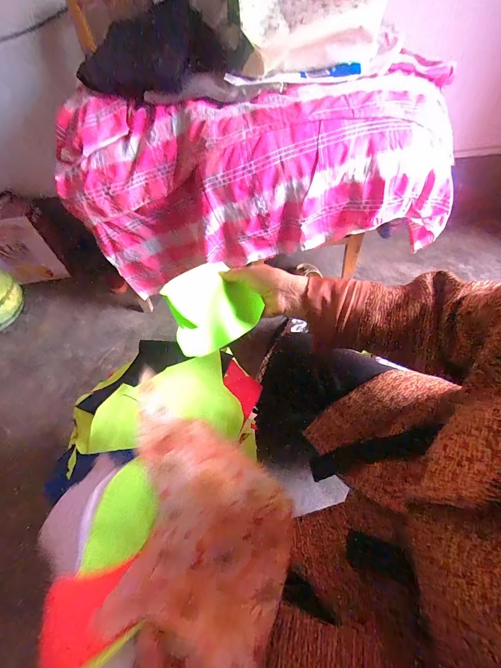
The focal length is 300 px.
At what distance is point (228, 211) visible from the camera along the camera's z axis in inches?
30.86

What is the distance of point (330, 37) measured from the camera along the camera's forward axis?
66.7 cm

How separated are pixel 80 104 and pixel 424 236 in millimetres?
999

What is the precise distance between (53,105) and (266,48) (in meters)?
0.755

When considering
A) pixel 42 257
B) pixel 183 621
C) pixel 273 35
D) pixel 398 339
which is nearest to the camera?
pixel 183 621

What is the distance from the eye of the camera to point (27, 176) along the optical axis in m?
1.116

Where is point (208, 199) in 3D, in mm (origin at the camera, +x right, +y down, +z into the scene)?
(-107, -343, 763)

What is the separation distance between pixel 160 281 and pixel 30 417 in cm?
60.6

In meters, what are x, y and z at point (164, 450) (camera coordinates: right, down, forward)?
(-0.073, 0.099, 0.254)

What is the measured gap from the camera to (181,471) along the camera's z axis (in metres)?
0.244

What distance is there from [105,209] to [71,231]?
568 millimetres

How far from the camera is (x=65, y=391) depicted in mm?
1015

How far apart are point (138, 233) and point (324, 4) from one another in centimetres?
68.2

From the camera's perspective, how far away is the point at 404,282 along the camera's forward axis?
124.9 cm

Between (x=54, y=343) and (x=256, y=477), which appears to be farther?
(x=54, y=343)

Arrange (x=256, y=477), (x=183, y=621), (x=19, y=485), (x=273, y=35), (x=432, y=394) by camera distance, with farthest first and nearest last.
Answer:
1. (x=19, y=485)
2. (x=273, y=35)
3. (x=432, y=394)
4. (x=256, y=477)
5. (x=183, y=621)

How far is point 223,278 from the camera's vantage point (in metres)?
0.438

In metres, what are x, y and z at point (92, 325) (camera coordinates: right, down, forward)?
(-0.621, -0.033, 1.178)

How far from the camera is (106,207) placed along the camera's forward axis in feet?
2.699

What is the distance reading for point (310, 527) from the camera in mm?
374

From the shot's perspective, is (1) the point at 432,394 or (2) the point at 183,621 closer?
(2) the point at 183,621

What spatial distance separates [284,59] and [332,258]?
61.5cm

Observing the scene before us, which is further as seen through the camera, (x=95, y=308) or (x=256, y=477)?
(x=95, y=308)
